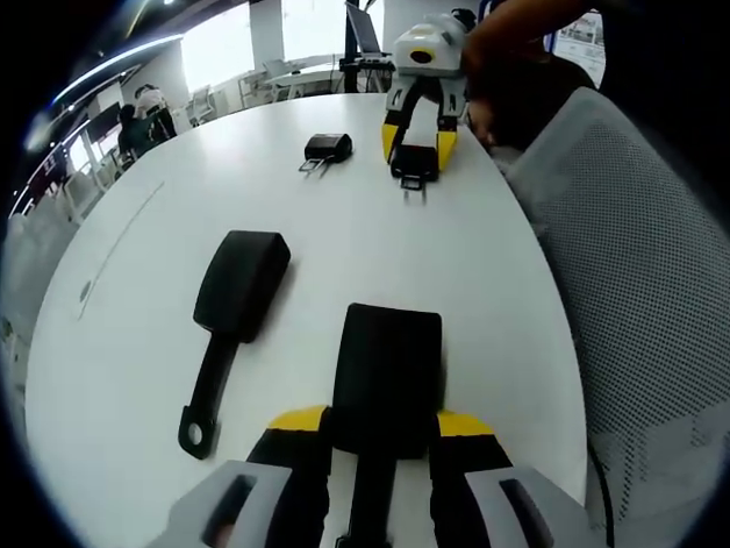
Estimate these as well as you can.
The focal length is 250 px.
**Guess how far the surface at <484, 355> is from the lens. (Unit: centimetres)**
13.2 centimetres from the camera.

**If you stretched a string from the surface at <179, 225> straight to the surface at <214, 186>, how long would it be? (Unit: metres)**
0.073 metres

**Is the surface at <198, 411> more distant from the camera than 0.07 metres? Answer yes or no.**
yes

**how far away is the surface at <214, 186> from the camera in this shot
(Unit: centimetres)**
About 26.7 centimetres.

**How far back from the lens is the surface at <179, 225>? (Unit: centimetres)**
Roughly 22.5 centimetres from the viewpoint.

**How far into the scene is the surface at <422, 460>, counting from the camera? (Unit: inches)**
Looks like 3.8 inches.

